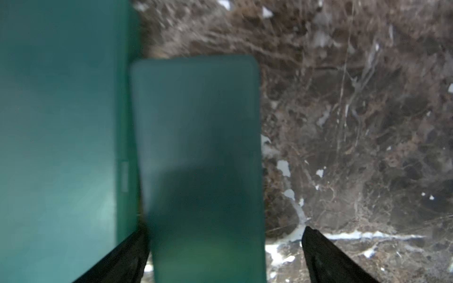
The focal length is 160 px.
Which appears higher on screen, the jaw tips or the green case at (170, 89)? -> The green case at (170, 89).
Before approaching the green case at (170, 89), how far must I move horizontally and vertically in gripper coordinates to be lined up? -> 2.7cm to the left, 7.5cm up.
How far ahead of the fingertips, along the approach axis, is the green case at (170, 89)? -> Approx. 1.8cm.
